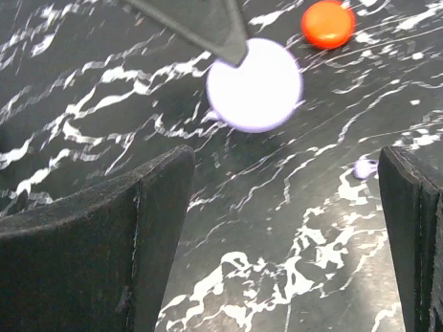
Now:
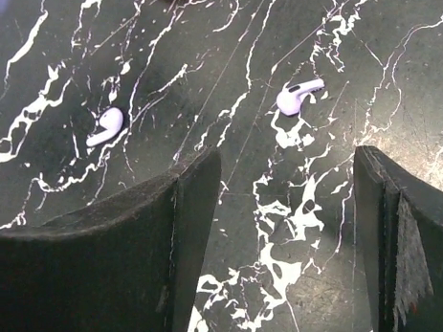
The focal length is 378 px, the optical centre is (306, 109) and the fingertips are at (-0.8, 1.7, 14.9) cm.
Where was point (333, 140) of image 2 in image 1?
[378, 211]
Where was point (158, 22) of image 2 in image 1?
[298, 62]
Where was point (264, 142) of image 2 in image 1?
[329, 185]
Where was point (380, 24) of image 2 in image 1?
out of view
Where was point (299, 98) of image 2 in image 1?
[370, 169]
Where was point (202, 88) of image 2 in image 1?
[306, 123]
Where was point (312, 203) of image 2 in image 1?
[341, 246]
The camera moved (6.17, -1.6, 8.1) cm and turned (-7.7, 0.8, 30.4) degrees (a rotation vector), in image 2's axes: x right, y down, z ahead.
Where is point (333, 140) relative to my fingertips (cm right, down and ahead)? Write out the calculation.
Match in image 1: (378, 211)
Lens distortion: small
Without the rotation = (378, 211) rotated by (7.7, -0.8, -30.4) degrees = (399, 113)
Disparity in x = 399 − 333 = 66 px
Pixels from centre = 399 − 306 = 93 px
Depth = (focal length × move right − pixels from centre × move ahead) / disparity = (378 × 6.17 − 93 × 8.1) / 66 = (2332.26 − 753.3) / 66 = 1578.96 / 66 = 23.9 cm
Right of the camera = (x − centre x) × depth / focal length = (333 − 306) × 23.9 / 378 = 1.7 cm
Down from the camera = (y − centre y) × depth / focal length = (140 − 109) × 23.9 / 378 = 2.0 cm
From the fingertips = (right, down, depth) − fingertips = (1.7, 2.0, 23.9) − (-0.8, 1.7, 14.9) = (2.5, 0.3, 9.0) cm
Is that point where the fingertips would close? no
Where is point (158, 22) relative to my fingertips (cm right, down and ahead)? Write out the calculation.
Match in image 1: (298, 62)
Lens distortion: small
Without the rotation = (298, 62) rotated by (7.7, -0.8, -30.4) degrees = (256, 24)
Disparity in x = 256 − 158 = 98 px
Pixels from centre = 256 − 306 = -50 px
Depth = (focal length × move right − pixels from centre × move ahead) / disparity = (378 × 6.17 − (-50) × 8.1) / 98 = (2332.26 − (-405)) / 98 = 2737.26 / 98 = 27.9 cm
Right of the camera = (x − centre x) × depth / focal length = (158 − 306) × 27.9 / 378 = -10.9 cm
Down from the camera = (y − centre y) × depth / focal length = (22 − 109) × 27.9 / 378 = -6.4 cm
From the fingertips = (right, down, depth) − fingertips = (-10.9, -6.4, 27.9) − (-0.8, 1.7, 14.9) = (-10.1, -8.1, 13.0) cm
Is that point where the fingertips would close? no
